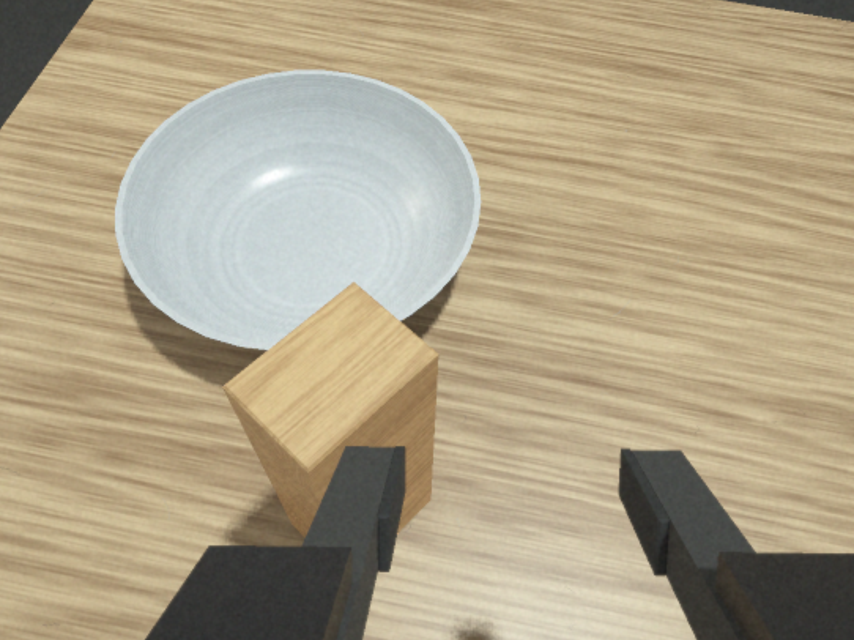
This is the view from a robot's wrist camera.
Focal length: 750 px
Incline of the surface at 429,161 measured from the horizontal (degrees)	52
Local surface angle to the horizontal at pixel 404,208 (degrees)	33
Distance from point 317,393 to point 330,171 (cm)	23.5
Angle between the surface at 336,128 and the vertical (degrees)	42
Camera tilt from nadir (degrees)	31
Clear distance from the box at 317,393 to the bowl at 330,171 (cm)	3.1
